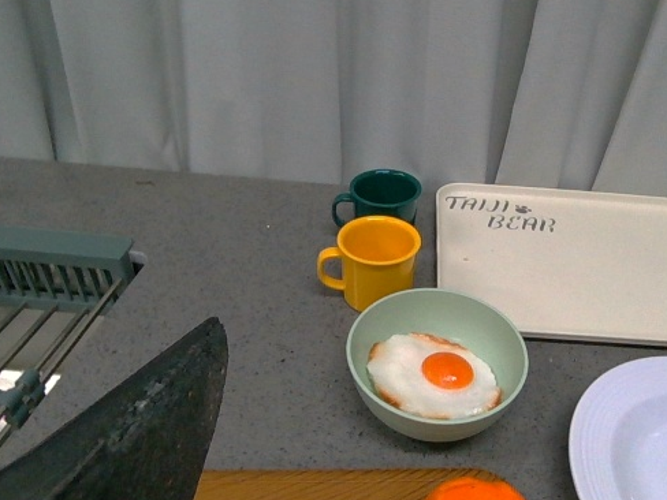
Before approaching the plate at (x=648, y=484), how far must I move horizontally and vertically to be lined up? Give it in inches. Round it. Say it as you would aloud. six inches right; eleven inches down
Approach-axis distance from fingertips to the green bowl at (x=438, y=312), please. Give it in inches. Round it. Say it as you would aloud. twelve inches
How far must the fingertips go to be at the yellow mug? Give it in inches. Round it. Say it as you would aloud. seventeen inches
What's the straight-line gap from fingertip to the fried egg? Give it in inches. Round it. Say it as you would aloud. thirteen inches
How much approach distance remains between the fingertips and the plate at (x=648, y=484)? Give it in inches. Round it. Say it as you would aloud. six inches
